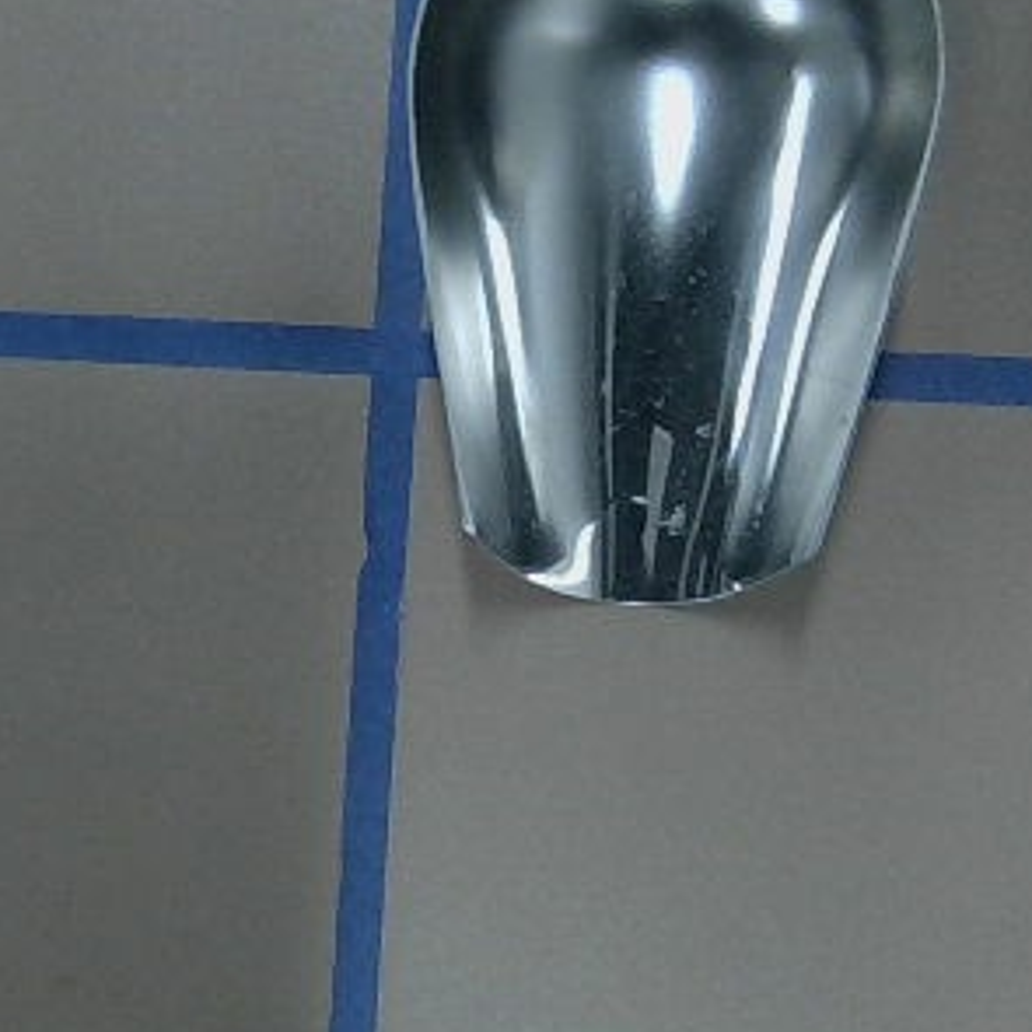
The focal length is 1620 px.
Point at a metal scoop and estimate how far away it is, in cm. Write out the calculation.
Position in the image: (680, 26)
Opposite edges: (418, 181), (918, 181)
Span in the image = 918 - 418 = 500 px
Real span ≈ 9.3 cm
Depth = focal length × real span / span in the image = 1620 × 9.3 / 500 = 30.1 cm
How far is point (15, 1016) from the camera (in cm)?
35.0
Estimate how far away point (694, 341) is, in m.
0.31
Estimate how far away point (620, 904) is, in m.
0.34
